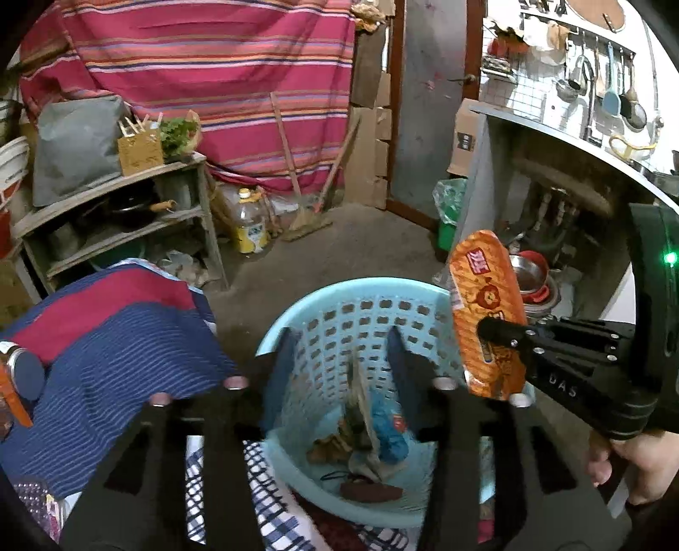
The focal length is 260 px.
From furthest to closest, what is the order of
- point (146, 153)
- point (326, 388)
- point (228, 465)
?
1. point (146, 153)
2. point (326, 388)
3. point (228, 465)

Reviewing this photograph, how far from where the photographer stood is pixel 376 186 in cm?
169.1

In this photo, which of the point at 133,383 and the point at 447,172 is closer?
the point at 133,383

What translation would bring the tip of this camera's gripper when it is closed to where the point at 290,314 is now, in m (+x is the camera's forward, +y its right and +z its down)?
(0.104, -0.044, 0.006)

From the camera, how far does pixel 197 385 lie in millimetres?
177

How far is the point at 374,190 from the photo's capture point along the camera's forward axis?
5.617ft

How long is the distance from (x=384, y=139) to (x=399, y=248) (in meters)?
0.735

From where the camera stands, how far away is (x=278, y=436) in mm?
158

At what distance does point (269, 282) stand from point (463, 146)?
1.152 meters

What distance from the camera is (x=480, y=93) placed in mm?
939

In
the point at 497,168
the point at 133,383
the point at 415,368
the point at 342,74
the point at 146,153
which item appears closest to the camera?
the point at 415,368

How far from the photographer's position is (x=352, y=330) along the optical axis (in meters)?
0.307

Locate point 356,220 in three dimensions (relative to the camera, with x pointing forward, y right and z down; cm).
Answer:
(161.5, 10.5, -31.0)

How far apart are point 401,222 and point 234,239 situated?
1.012m

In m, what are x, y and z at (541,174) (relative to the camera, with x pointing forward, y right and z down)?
(0.562, 0.592, -0.279)

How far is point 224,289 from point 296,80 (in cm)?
115.0

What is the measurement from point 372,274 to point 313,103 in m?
1.019

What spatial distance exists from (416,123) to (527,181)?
2.381 feet

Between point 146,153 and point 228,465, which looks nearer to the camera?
point 228,465

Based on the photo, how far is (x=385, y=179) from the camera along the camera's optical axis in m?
1.640

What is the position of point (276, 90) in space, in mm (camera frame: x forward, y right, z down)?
(1127, -334, -955)

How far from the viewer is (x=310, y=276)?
114.4 cm

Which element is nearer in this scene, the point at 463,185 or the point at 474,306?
the point at 474,306

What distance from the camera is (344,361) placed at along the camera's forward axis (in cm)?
33.0

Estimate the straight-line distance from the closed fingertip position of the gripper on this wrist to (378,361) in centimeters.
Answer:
24.2

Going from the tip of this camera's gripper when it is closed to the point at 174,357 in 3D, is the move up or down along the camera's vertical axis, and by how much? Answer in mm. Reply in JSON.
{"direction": "down", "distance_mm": 44}

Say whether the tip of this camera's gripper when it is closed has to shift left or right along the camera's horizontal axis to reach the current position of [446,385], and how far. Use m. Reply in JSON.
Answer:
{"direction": "right", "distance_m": 0.034}
